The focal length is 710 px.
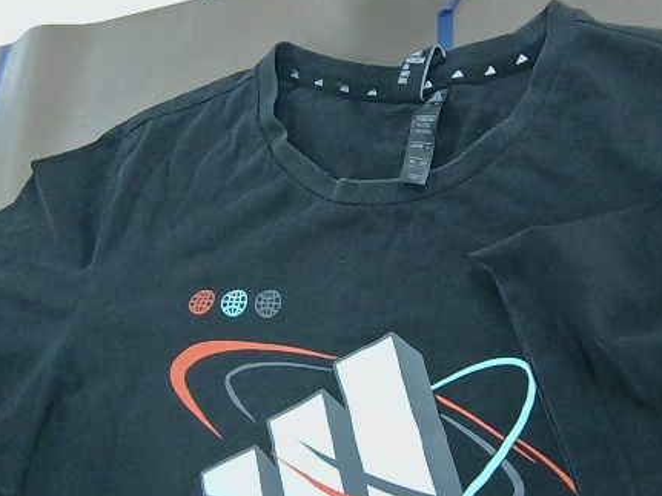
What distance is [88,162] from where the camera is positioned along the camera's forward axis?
0.535 meters

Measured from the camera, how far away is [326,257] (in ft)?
1.377

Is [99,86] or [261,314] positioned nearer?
[261,314]

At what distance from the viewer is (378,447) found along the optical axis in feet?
1.203

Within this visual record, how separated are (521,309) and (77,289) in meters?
0.308

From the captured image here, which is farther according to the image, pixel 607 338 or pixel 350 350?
pixel 350 350

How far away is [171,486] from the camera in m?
0.410

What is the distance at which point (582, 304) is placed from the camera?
0.322 m

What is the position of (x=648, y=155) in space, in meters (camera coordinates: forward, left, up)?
(0.359, -0.163, 0.047)

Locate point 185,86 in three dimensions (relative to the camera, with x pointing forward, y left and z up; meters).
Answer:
(0.527, 0.106, 0.117)

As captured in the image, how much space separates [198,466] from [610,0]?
13.95 inches

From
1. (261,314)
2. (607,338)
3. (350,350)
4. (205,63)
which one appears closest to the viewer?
(607,338)

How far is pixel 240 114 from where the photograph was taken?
48.6cm

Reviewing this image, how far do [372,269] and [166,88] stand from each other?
0.234m

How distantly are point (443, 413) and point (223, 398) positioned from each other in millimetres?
133

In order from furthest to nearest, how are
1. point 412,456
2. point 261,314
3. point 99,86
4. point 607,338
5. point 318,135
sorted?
point 99,86, point 318,135, point 261,314, point 412,456, point 607,338

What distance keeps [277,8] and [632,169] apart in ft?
0.910

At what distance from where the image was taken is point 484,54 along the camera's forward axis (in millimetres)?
417

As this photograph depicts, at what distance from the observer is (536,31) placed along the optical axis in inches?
16.12

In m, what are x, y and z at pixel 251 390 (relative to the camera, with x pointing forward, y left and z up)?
(0.410, 0.046, -0.083)

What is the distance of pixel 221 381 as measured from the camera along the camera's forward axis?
41.9cm

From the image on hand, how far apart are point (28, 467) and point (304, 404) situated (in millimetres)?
195

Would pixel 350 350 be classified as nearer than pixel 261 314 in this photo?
Yes
